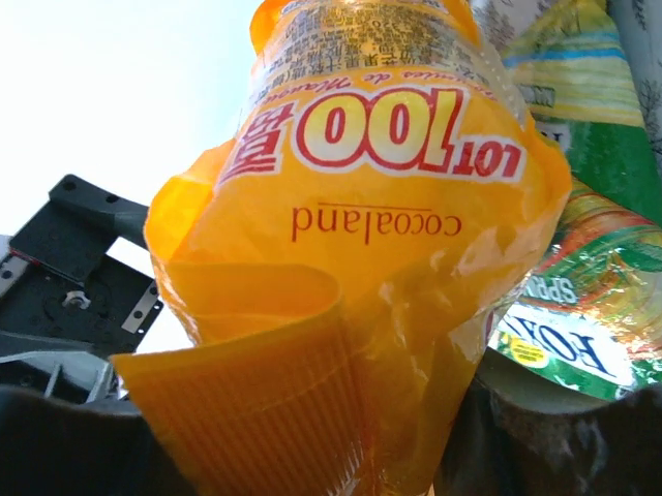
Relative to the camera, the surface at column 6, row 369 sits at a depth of 25.6 cm.
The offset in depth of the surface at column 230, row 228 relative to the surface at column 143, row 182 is -67.3 cm.
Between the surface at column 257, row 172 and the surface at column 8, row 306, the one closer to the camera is the surface at column 257, row 172.
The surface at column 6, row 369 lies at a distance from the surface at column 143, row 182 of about 54.4 cm.
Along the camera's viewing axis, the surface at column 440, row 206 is 7.6 cm out.
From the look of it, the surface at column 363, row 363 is 7.0 cm from the camera.
